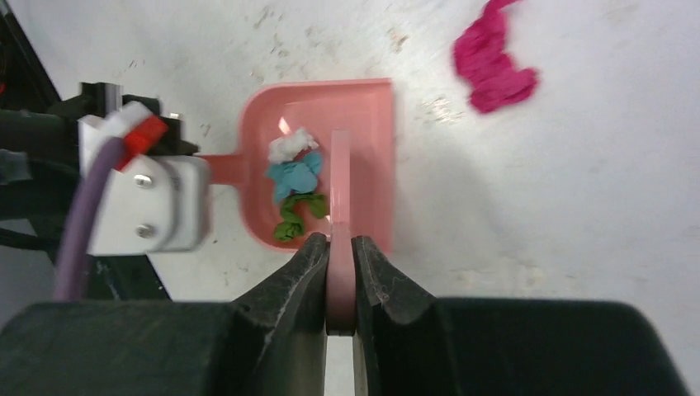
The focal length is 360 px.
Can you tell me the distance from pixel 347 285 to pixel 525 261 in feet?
0.788

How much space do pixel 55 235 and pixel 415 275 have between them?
439mm

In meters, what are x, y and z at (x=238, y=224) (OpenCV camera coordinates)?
(-0.111, 0.028, 0.368)

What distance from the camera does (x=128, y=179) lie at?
0.141 meters

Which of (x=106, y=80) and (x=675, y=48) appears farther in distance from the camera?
(x=106, y=80)

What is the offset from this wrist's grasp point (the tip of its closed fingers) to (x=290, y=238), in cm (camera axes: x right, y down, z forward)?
(-4.6, 1.8, 16.3)

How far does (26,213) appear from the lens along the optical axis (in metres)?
0.185

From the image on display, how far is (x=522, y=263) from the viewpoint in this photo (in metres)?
0.297

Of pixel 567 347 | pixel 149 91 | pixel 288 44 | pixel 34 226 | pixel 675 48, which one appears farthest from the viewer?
pixel 34 226

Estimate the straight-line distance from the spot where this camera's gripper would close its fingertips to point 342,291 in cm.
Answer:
4.3

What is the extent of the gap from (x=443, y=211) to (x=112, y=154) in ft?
0.813

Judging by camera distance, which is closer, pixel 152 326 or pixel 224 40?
pixel 152 326

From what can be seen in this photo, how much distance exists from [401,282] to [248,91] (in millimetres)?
306

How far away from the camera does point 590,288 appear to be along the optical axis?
28.4 cm

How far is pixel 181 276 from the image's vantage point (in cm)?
39.7

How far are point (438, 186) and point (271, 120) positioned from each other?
0.160 meters

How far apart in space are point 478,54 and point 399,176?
116 mm

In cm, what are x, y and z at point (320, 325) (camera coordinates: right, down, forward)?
(-0.7, 3.6, 10.0)

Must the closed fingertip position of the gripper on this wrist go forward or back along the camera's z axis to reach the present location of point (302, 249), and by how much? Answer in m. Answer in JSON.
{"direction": "back", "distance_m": 0.031}

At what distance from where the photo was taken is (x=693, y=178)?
257 mm

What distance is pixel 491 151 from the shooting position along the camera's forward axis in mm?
293

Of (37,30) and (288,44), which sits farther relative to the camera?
(37,30)

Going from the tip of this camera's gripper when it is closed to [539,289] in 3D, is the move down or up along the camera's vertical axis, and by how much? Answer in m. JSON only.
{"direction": "down", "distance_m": 0.059}

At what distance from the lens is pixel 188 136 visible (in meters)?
0.372

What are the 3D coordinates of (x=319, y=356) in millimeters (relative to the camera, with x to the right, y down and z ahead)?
(-7, 43, 95)

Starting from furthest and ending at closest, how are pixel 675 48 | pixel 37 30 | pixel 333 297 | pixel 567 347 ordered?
pixel 37 30, pixel 675 48, pixel 333 297, pixel 567 347

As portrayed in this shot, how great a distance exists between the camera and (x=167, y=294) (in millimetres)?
406
